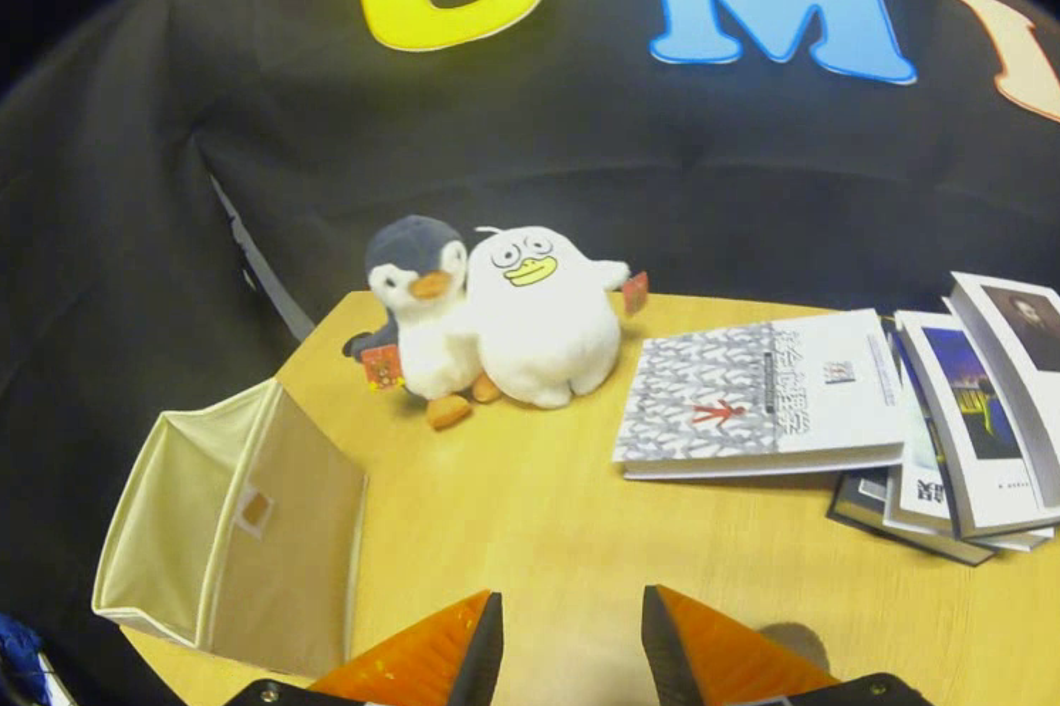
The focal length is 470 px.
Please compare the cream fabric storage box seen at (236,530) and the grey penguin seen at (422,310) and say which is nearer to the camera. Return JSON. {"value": "cream fabric storage box"}
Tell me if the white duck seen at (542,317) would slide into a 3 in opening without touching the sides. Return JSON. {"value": false}
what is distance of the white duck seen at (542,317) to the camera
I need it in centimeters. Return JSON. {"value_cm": 42}
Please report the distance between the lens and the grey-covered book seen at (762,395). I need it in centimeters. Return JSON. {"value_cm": 37}
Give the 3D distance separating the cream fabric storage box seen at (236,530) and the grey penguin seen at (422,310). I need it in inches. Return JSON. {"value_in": 11}
